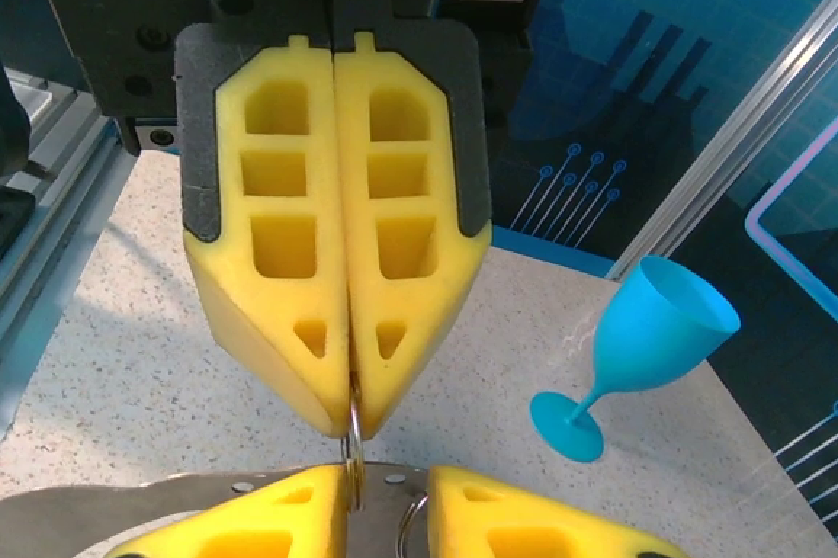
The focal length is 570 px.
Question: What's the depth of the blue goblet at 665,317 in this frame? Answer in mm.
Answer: 392mm

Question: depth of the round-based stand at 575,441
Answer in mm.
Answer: 498mm

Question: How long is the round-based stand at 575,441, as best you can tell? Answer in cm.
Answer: 7.2cm

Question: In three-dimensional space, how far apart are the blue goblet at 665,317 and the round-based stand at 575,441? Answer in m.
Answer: 0.158m

